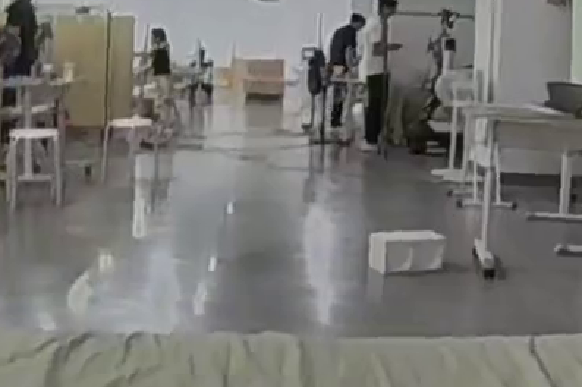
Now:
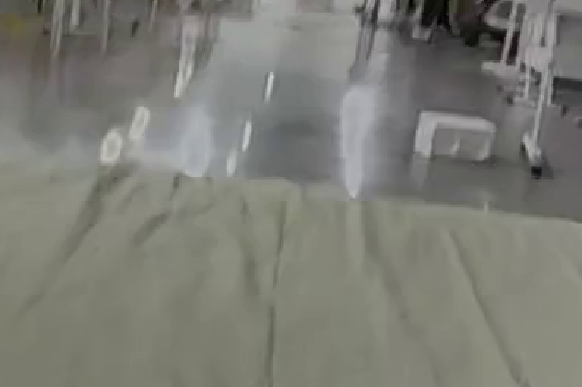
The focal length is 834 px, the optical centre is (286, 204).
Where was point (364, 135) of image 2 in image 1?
[326, 256]
